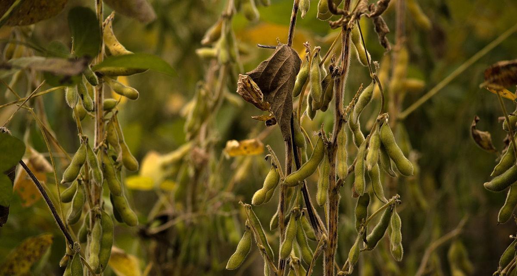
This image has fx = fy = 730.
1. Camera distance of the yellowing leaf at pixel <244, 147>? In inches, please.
around 29 in
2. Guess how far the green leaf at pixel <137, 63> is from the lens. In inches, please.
around 23 in
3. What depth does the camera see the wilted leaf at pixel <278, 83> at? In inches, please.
around 22 in
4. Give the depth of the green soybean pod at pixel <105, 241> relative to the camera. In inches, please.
around 24 in
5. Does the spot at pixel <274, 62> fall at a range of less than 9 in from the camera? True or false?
false
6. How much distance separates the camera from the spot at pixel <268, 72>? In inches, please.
around 22 in
